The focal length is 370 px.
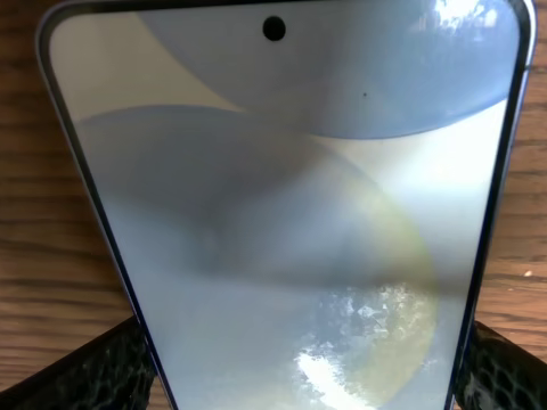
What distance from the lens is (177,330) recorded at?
0.094m

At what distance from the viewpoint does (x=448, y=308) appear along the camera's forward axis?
8.2cm

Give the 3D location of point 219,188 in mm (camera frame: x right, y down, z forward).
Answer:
(-10, -3, 74)

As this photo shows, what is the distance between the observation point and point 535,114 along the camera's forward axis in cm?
7.0

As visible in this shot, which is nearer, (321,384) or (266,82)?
(266,82)

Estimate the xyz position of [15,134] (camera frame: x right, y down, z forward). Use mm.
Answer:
(-49, -14, 76)

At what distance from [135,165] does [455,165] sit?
0.061 metres

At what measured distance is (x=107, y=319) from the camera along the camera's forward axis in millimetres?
99

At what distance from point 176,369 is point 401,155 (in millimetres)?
80

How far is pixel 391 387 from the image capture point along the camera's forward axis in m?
0.093

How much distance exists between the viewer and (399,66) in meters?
0.059

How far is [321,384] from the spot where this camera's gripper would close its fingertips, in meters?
0.014

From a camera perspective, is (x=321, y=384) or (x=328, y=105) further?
(x=321, y=384)

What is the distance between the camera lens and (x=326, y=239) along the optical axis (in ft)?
0.250

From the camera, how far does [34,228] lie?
0.086 m

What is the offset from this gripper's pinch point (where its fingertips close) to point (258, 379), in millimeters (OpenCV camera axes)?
(-13, 13, 5)

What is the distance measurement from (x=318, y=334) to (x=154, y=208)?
0.048 metres

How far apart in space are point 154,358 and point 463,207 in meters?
0.085

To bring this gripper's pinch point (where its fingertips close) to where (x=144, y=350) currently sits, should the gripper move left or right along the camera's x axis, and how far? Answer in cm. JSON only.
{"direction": "left", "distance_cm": 4.0}

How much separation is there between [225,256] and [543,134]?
7.3 centimetres

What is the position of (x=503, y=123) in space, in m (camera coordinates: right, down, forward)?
(0.042, -0.015, 0.063)

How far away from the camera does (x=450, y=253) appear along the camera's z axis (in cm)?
7.6

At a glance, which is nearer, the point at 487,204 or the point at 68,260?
the point at 487,204

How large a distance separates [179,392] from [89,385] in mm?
36
